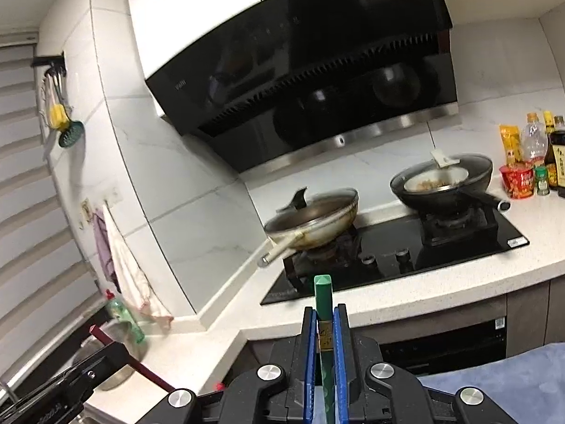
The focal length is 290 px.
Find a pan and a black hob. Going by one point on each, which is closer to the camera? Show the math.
Pan: pixel (302, 224), depth ≈ 81.7 cm
Black hob: pixel (366, 245), depth ≈ 94.6 cm
Depths: 81.7 < 94.6
Answer: pan
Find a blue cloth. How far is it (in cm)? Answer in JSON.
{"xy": [550, 388], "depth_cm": 30.7}
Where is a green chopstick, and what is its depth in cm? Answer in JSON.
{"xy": [323, 283], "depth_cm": 12.8}
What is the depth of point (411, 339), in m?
0.655
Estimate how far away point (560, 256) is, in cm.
49.3
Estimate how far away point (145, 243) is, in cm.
71.0
